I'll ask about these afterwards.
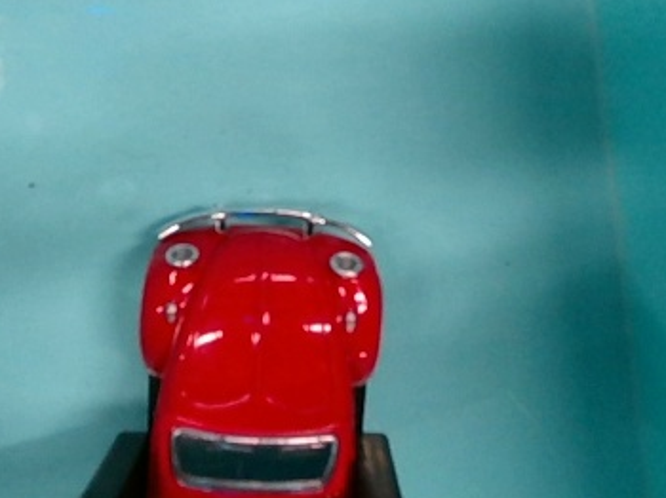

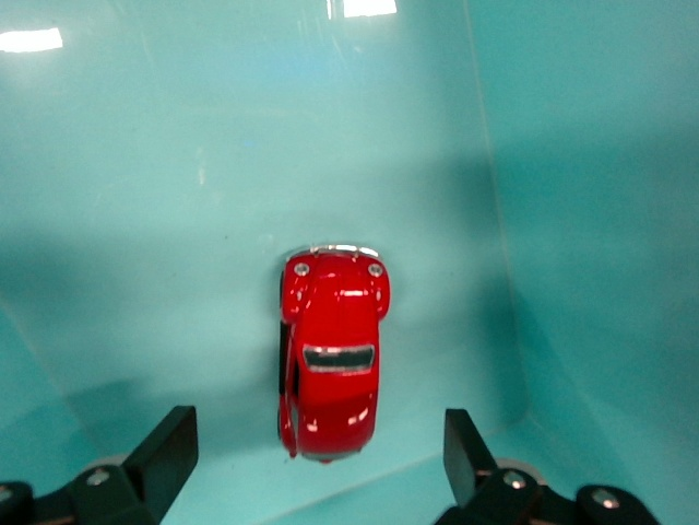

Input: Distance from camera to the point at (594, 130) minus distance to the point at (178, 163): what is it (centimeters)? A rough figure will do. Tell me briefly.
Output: Just about -3cm.
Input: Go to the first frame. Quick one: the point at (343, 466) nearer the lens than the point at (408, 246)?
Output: Yes
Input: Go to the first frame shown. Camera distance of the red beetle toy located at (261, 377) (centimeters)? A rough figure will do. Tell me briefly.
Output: About 13cm.
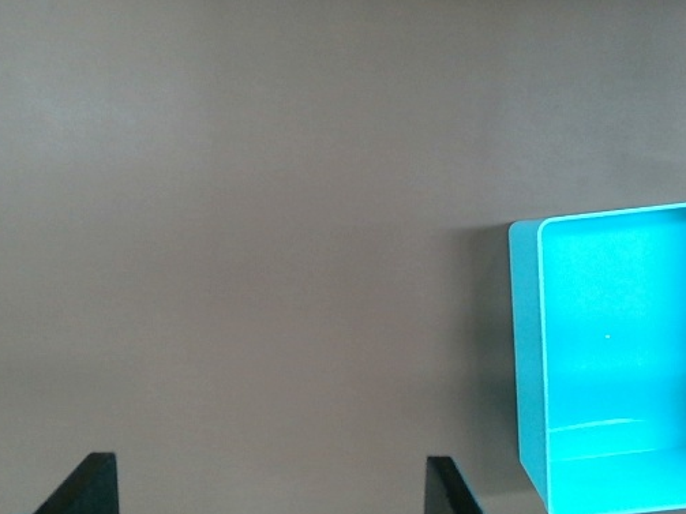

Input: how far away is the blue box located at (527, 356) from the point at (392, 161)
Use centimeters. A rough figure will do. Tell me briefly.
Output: About 26cm, straight-line.
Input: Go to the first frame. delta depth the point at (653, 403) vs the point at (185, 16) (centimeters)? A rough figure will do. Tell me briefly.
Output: About 6cm further away.
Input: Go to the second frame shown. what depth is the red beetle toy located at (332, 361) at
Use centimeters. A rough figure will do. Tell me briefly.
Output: 17cm.
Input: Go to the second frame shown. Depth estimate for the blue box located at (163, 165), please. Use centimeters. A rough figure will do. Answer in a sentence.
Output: The blue box located at (163, 165) sits about 17cm away.
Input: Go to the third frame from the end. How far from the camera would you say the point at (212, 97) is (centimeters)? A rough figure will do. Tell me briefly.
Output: Close to 15cm.
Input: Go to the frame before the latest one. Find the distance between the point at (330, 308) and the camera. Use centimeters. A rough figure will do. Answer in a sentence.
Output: The camera is 17cm from the point at (330, 308).
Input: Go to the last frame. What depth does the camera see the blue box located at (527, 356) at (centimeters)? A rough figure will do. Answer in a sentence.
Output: The camera is 59cm from the blue box located at (527, 356).
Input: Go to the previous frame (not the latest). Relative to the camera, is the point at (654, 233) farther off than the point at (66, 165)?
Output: No
